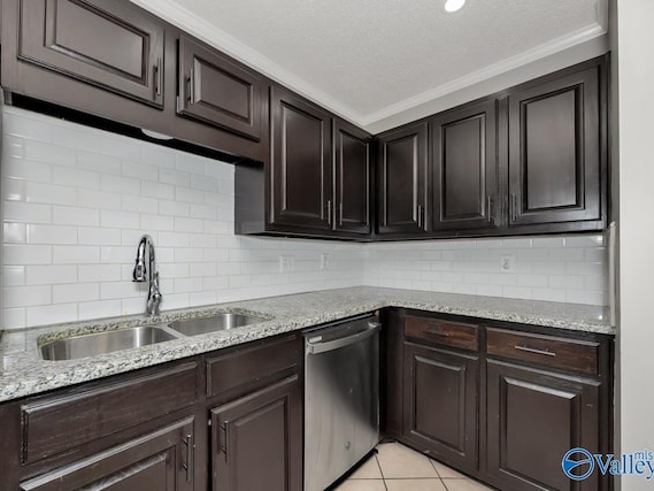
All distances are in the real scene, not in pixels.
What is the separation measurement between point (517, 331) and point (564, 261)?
29.1 inches

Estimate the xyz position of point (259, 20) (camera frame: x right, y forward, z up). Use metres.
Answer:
(-0.35, 1.57, 1.16)

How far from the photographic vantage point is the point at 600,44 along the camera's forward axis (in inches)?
69.5

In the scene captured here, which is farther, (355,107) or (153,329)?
(355,107)

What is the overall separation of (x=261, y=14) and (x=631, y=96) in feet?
5.46

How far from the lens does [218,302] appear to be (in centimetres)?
187

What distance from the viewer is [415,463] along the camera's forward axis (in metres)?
1.94

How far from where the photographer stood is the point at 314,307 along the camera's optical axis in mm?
1829

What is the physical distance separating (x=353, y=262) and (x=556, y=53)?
6.61 feet

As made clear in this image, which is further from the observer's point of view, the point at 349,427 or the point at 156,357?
the point at 349,427

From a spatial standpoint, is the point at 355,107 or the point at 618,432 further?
the point at 355,107

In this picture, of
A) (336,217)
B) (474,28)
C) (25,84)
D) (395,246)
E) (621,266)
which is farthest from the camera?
(395,246)

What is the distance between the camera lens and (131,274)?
4.91 ft

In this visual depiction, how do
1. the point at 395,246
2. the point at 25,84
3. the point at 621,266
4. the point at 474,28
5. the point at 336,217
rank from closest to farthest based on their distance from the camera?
the point at 25,84
the point at 621,266
the point at 474,28
the point at 336,217
the point at 395,246

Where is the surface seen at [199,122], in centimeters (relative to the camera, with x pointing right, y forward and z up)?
(-60, 140, 57)

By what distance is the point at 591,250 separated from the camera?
6.45 feet

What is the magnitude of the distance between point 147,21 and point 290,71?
99 centimetres

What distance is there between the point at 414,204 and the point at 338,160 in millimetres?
639

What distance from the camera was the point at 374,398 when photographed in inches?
78.7

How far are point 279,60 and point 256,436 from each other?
207 centimetres

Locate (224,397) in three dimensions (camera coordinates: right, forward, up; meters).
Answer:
(-0.41, 1.19, -0.60)

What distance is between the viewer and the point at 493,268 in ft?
7.59

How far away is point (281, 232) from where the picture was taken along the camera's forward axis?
185 cm
